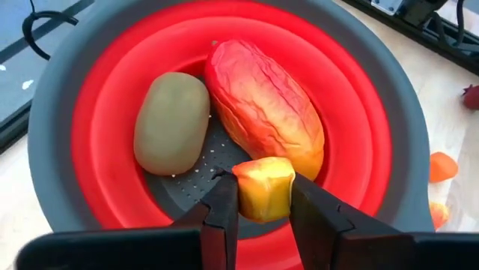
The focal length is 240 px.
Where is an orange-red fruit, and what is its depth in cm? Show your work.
Location: (268, 115)
Endpoints: (209, 55), (320, 166)
Span in the image = sqrt((320 - 209)^2 + (166 - 55)^2) = 157 px
Real span: about 10.6 cm
Distance = focal length * real span / span in the image = 240 * 10.6 / 157 = 16.2 cm
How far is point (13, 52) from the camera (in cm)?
129.4
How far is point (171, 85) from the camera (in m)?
0.157
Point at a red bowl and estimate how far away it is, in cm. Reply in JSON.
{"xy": [163, 45], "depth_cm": 17.2}
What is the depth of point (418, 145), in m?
0.127
